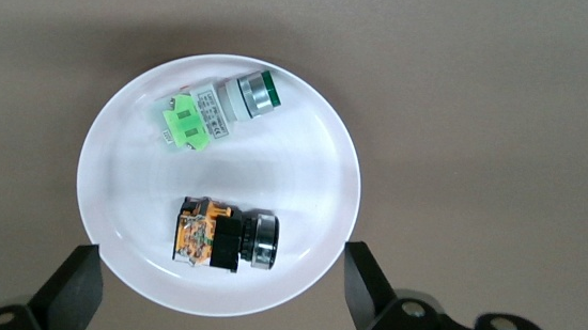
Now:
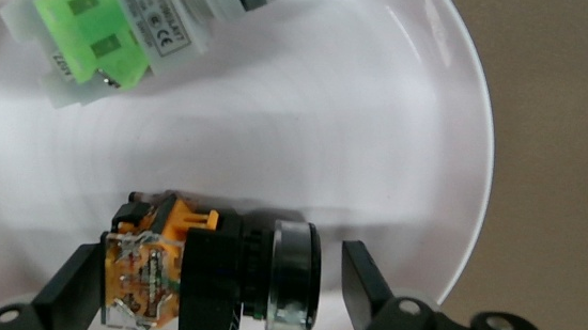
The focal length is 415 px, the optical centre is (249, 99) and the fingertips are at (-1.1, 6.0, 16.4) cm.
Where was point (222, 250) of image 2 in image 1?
[233, 226]
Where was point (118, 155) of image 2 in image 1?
[182, 177]
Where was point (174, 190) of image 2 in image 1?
[208, 196]
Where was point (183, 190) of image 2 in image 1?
[212, 196]
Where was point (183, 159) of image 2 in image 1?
[214, 181]
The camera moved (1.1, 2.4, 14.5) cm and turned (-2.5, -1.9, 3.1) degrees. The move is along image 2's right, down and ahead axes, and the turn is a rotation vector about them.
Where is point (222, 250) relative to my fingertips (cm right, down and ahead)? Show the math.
Match in image 1: (233, 226)
Lens distortion: small
Without the rotation = (233, 226) rotated by (2.5, 1.9, -3.1) degrees = (253, 207)
Parallax in y = 207 - 250 = -43 px
Pixels from centre = 207 - 99 = 108 px
Depth = (focal length * move down - pixels from centre * move ahead) / parallax = (415 * 2.4 - 108 * 14.5) / (-43) = (996 - 1566) / (-43) = -570 / (-43) = 13.3 cm
Right of the camera = (x - centre x) * depth / focal length = (222 - 249) * 13.3 / 415 = -0.9 cm
Down from the camera = (y - centre y) * depth / focal length = (250 - 99) * 13.3 / 415 = 4.8 cm
Offset = (right, down, depth) - fingertips = (-0.9, 4.8, 13.3) - (-1.1, 6.0, 16.4) = (0.2, -1.2, -3.1) cm
Between the fingers? maybe
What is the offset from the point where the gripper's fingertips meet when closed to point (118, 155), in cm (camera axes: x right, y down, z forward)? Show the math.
Match in image 1: (182, 177)
Lens distortion: small
Without the rotation = (182, 177) rotated by (2.5, 1.9, -3.1) degrees = (200, 161)
Parallax in x = 200 - 118 = 82 px
Pixels from centre = 200 - 249 = -49 px
Depth = (focal length * move right - pixels from centre * move ahead) / parallax = (415 * 1.1 - (-49) * 14.5) / 82 = (456.5 - (-710.5)) / 82 = 1167 / 82 = 14.2 cm
Right of the camera = (x - centre x) * depth / focal length = (118 - 249) * 14.2 / 415 = -4.5 cm
Down from the camera = (y - centre y) * depth / focal length = (155 - 99) * 14.2 / 415 = 1.9 cm
Offset = (right, down, depth) - fingertips = (-4.5, 1.9, 14.2) - (-1.1, 6.0, 16.4) = (-3.4, -4.1, -2.2) cm
Between the fingers? no
